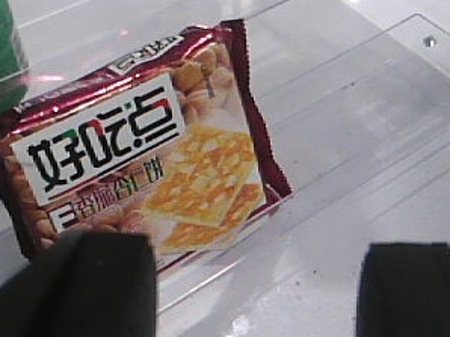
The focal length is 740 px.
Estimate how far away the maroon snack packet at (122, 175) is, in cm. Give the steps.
Physical span ≈ 13.6 cm
Edges: (14, 226), (258, 112)
Apparent span = √((258 - 14)² + (226 - 112)²) = 269 px
Distance = focal length × physical span / apparent span = 740 × 13.6 / 269 = 37.4 cm
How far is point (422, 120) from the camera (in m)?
0.50
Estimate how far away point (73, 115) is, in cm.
33.6
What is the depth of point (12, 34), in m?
0.36
